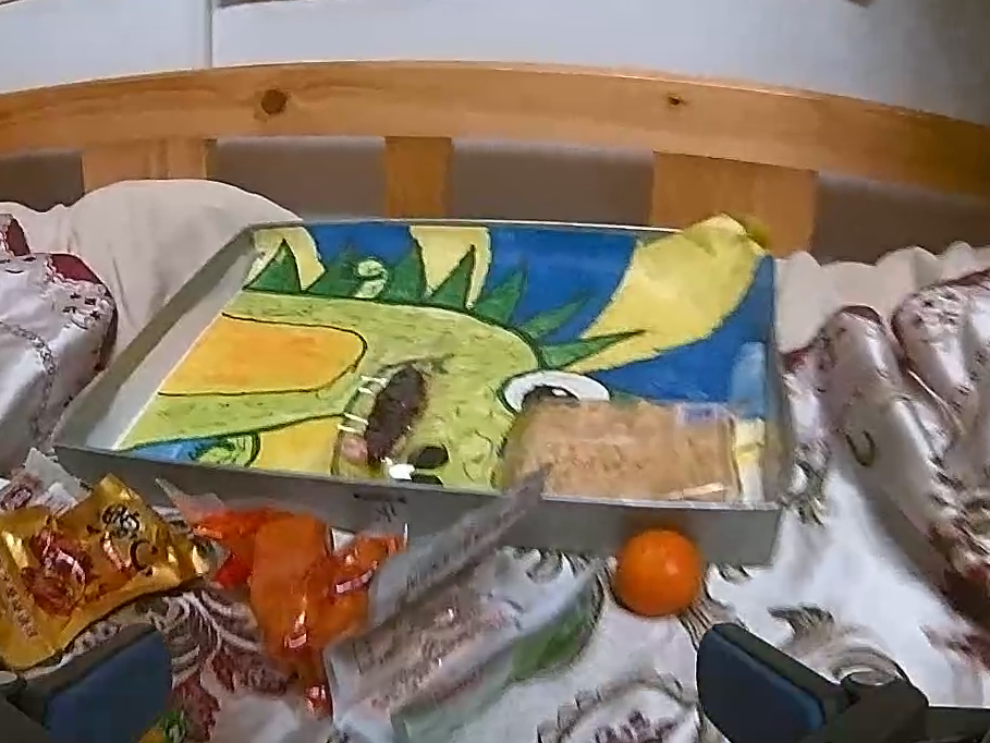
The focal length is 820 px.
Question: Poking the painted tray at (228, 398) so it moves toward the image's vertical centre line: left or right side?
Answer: left

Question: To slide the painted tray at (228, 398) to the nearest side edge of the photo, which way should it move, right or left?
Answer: left

